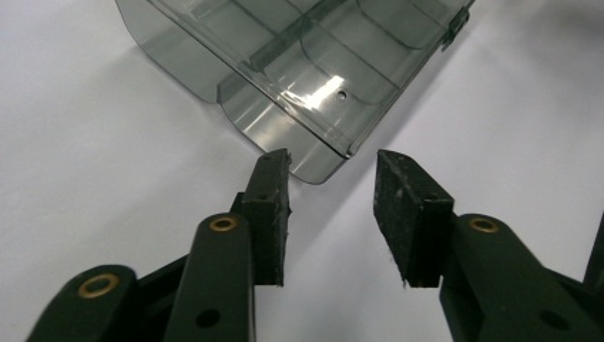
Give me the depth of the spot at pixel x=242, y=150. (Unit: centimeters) around 15 cm
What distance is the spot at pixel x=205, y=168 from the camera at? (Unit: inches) around 6 in
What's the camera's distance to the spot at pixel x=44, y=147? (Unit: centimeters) around 13 cm
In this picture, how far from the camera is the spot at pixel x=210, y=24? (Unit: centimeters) around 17 cm
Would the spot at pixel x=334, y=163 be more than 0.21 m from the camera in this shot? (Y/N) N
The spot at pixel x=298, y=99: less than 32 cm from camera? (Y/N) Y
